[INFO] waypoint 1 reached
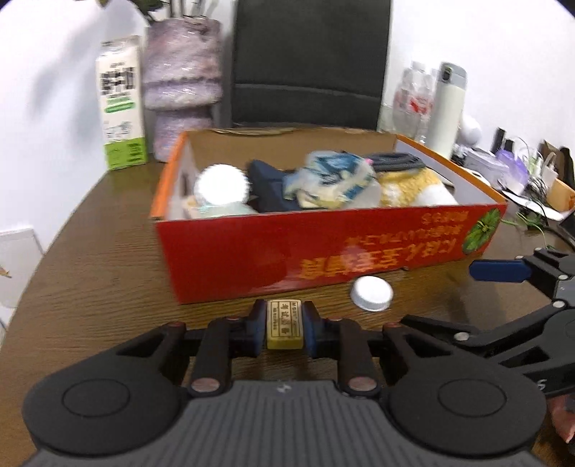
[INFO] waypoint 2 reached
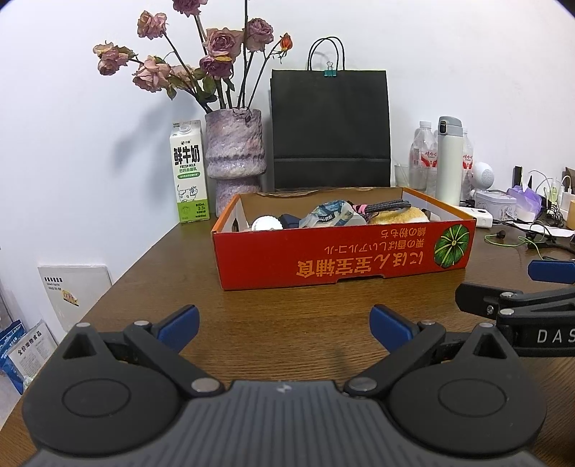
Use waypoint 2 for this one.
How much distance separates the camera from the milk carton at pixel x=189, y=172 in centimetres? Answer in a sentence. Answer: Seen from the camera, the milk carton at pixel x=189, y=172 lies at a depth of 55.6 cm.
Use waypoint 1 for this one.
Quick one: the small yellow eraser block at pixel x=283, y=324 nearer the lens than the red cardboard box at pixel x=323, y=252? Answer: yep
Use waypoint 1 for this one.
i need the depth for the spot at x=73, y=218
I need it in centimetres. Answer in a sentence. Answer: The camera is separated from the spot at x=73, y=218 by 26.3 cm.
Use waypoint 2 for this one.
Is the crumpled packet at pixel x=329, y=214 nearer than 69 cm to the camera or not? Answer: yep
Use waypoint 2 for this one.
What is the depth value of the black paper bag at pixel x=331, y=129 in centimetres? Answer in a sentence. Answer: The estimated depth of the black paper bag at pixel x=331, y=129 from the camera is 52.3 cm.
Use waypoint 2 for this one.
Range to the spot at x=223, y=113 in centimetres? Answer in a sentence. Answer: By my estimate, the spot at x=223, y=113 is 49.0 cm from the camera.
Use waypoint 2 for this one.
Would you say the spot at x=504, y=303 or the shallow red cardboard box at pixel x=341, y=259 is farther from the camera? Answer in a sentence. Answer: Of the spot at x=504, y=303 and the shallow red cardboard box at pixel x=341, y=259, the one farther from the camera is the shallow red cardboard box at pixel x=341, y=259.
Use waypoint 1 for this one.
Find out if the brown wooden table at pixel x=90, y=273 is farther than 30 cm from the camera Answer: nope
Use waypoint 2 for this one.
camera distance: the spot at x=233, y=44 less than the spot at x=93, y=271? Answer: yep
